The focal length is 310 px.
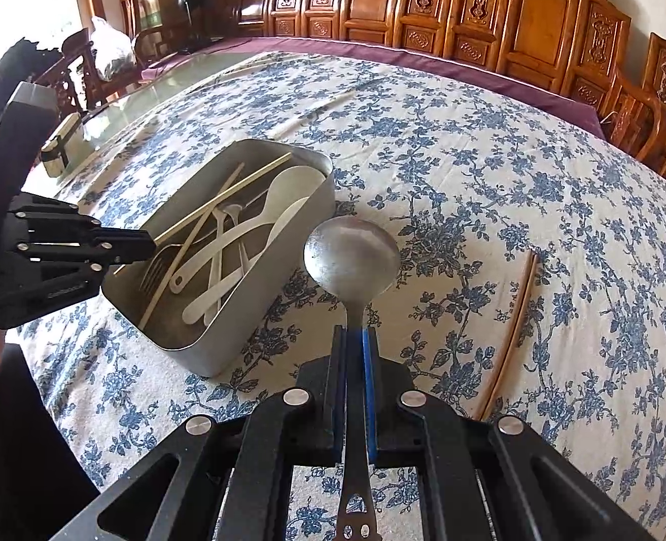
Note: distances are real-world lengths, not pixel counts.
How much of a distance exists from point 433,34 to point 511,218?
108.8cm

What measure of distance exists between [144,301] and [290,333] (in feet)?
0.44

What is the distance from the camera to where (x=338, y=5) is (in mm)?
1012

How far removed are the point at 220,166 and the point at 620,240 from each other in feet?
1.52

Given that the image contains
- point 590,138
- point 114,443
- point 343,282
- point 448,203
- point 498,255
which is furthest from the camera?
point 590,138

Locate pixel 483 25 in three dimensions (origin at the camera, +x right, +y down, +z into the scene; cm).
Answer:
(54.1, -90.9, 78.5)

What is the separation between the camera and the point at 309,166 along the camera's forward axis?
0.923 ft

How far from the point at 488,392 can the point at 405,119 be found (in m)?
0.37

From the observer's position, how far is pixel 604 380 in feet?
0.57

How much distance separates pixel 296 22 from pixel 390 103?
1.21 meters

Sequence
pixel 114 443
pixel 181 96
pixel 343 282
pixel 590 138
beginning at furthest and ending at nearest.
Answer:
pixel 181 96
pixel 590 138
pixel 114 443
pixel 343 282

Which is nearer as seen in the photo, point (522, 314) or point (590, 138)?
point (522, 314)

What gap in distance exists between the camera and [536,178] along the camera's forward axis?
0.32m

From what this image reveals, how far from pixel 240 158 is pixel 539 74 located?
1140mm

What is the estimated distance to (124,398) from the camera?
0.19m

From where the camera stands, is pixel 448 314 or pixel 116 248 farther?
pixel 448 314

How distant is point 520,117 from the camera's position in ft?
1.38

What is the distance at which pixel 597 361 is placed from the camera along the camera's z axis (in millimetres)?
185

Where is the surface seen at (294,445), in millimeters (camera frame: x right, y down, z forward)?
(-10, 42, 67)

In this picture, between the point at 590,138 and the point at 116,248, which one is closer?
the point at 116,248

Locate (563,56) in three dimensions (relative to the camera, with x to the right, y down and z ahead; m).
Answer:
(0.810, -0.765, 0.680)

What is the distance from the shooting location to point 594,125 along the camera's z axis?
0.64 meters

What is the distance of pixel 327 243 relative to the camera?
14.7cm
